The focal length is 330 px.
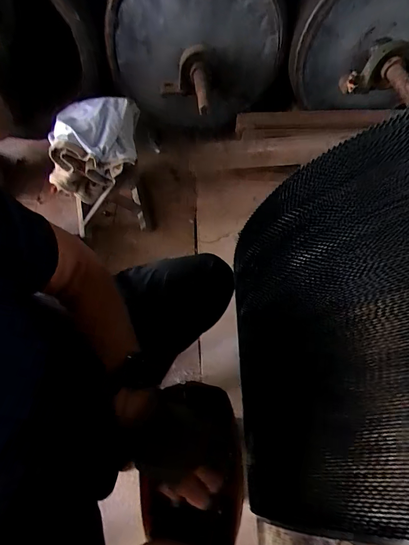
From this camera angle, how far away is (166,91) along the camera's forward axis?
1.105 m

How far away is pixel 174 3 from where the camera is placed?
1003 millimetres

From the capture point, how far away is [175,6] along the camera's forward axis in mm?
1011

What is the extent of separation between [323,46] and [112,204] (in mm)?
960

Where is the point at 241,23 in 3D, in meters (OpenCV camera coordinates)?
(0.119, -0.797, 1.061)

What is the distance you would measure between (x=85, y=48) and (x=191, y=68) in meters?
0.372

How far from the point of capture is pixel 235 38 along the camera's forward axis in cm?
108.3

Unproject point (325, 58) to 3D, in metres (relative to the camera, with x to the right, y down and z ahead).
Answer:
(0.447, -0.793, 1.228)

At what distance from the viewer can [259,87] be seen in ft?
3.935

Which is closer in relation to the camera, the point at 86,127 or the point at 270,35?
the point at 86,127

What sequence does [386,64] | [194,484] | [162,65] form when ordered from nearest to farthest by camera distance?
1. [194,484]
2. [386,64]
3. [162,65]

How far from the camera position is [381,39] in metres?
1.095

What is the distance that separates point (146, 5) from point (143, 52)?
0.431 ft

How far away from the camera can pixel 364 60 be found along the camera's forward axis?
1185 millimetres

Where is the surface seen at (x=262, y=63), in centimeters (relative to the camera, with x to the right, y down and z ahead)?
(19.8, -71.6, 113.8)

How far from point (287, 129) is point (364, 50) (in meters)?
0.356

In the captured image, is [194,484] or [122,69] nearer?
[194,484]

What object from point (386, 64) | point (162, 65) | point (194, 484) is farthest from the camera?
point (162, 65)

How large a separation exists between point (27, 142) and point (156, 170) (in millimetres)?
529

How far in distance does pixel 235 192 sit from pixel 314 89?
44.5 centimetres

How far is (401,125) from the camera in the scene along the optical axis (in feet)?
1.290

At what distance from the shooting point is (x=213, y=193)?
129.3 centimetres
